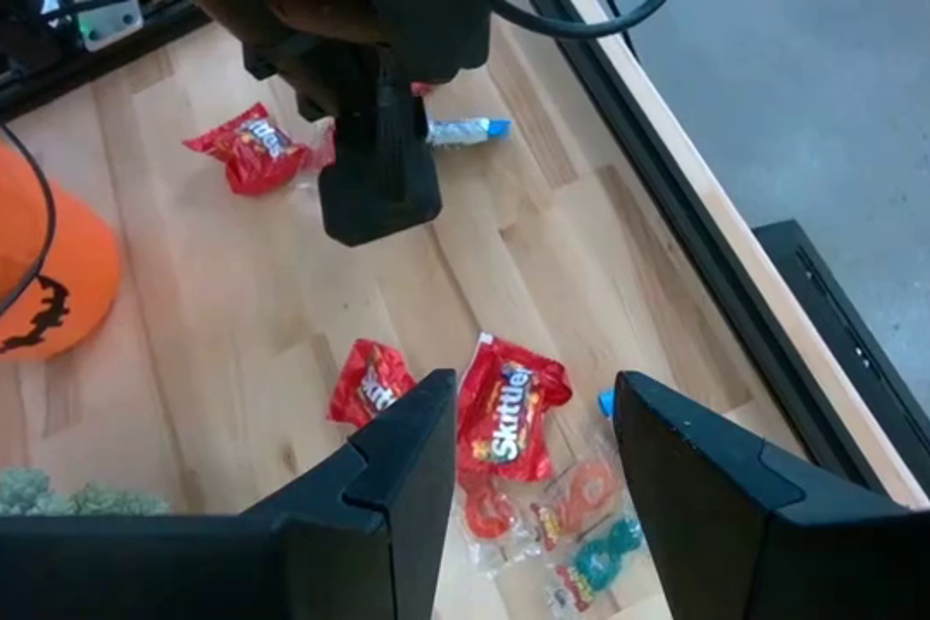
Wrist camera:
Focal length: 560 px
### Would rotating the camera to the left push the orange bucket located at x=31, y=241 further from the centre of view?
No

### Suppose someone pokes the orange bucket located at x=31, y=241 so it slides right in the picture; does it go toward the centre or away from the centre of the frame?
Toward the centre

